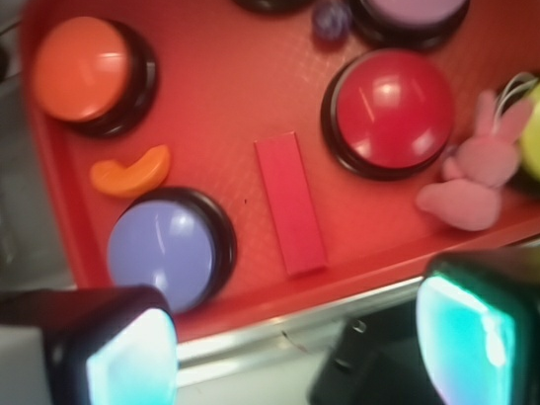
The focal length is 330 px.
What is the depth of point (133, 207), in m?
0.208
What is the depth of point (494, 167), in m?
0.192
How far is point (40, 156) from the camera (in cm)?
22.5
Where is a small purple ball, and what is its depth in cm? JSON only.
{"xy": [332, 15], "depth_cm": 19.8}
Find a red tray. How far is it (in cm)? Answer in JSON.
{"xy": [244, 75], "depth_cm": 23.1}
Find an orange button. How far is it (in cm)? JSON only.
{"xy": [82, 69], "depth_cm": 20.5}
